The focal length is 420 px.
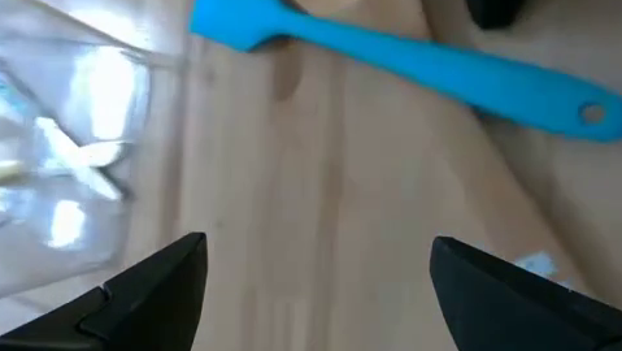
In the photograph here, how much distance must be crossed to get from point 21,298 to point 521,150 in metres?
0.360

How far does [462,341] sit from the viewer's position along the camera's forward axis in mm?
93

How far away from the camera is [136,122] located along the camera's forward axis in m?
0.257

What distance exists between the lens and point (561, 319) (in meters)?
0.066

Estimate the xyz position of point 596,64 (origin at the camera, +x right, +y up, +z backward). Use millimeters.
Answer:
(96, 37, -149)

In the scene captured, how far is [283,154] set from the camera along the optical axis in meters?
0.206

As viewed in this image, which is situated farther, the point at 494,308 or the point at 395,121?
the point at 395,121

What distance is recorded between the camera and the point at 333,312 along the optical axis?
0.621 ft

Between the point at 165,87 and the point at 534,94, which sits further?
the point at 165,87

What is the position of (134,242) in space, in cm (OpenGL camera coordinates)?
(-11.1, -4.2, -25.4)

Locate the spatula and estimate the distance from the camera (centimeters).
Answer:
[407, 60], 17.1 centimeters

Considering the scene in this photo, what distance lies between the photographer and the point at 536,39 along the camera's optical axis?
0.158 m

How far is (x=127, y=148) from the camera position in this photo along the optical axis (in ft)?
0.854

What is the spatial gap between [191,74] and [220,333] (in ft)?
0.474

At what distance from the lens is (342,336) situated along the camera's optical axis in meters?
0.187

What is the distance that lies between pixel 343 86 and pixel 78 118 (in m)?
0.203

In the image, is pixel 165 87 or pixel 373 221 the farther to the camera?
pixel 165 87

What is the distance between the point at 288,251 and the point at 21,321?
25.7cm
